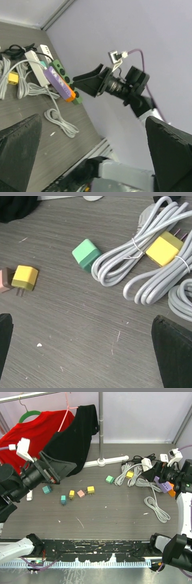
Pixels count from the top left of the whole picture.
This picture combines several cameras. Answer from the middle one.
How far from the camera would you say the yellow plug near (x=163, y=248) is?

13.9 in

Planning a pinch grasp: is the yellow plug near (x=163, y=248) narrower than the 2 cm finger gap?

nope

